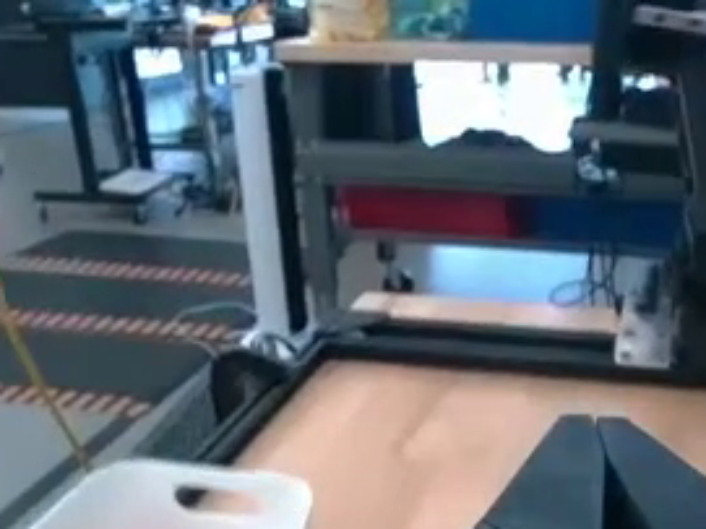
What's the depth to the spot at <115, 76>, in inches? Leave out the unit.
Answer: 176.7
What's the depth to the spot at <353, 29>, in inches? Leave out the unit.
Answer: 94.8
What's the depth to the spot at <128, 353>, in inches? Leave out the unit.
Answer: 115.5
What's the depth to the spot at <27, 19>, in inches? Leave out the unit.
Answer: 165.3
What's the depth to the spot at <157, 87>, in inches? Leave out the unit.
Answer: 189.9
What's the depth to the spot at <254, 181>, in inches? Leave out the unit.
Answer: 108.4
